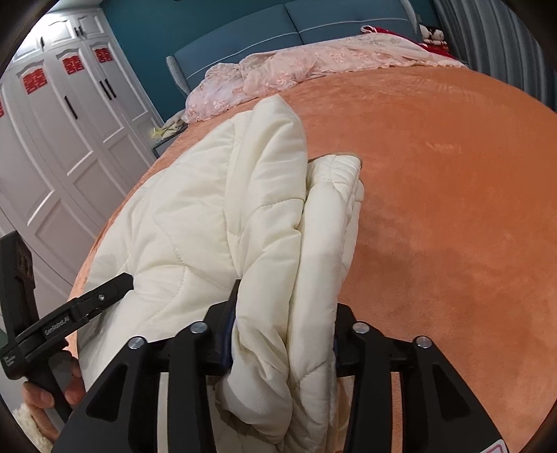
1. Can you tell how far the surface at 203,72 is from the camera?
Maybe 47 in.
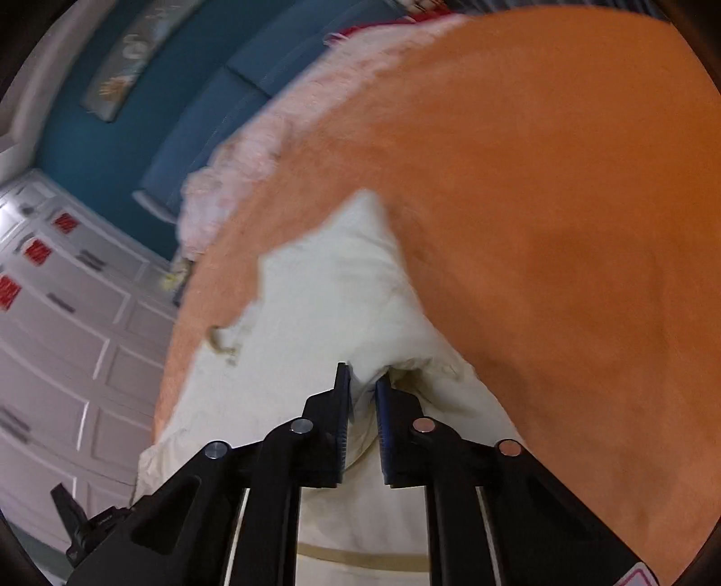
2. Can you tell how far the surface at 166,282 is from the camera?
Maybe 66 in.
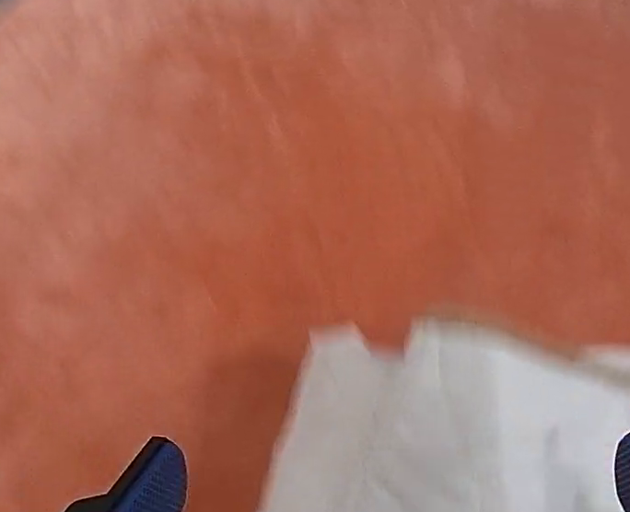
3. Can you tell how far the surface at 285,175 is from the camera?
Maybe 12 in.
